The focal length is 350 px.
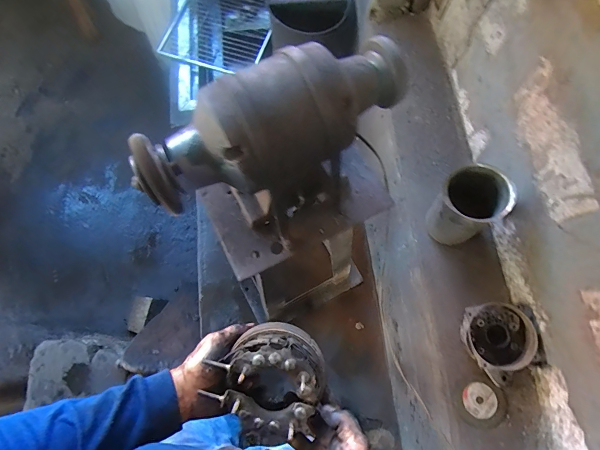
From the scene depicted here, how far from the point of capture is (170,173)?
1.508 feet

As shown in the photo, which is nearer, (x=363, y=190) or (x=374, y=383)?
(x=363, y=190)

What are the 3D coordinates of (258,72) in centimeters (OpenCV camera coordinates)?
(-5.1, -18.9, 42.9)

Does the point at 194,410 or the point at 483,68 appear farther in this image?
the point at 483,68

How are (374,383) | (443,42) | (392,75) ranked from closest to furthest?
(392,75) → (443,42) → (374,383)

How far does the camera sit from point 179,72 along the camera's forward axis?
4.692 feet

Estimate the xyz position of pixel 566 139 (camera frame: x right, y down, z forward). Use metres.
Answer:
(0.468, -0.151, 0.606)

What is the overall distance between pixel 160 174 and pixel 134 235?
1.931m

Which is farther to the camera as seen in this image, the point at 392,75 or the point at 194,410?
the point at 392,75

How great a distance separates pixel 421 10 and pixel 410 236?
2.334ft

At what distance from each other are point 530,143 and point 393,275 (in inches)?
20.95

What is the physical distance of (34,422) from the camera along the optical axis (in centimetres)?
32.6

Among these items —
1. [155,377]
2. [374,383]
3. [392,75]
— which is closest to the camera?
[155,377]

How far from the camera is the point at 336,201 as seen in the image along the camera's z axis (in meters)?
0.585

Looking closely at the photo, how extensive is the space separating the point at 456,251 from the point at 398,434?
29.12 inches

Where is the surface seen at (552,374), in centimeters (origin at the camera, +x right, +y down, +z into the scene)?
(50.9, 30.1, 69.5)

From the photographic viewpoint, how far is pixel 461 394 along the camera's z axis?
0.747 meters

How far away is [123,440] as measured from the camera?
359mm

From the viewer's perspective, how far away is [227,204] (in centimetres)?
61.4

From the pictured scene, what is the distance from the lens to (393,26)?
106.4 cm

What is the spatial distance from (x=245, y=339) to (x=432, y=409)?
0.652m

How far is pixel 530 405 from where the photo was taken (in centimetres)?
72.6

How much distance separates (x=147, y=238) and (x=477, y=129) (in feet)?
6.373
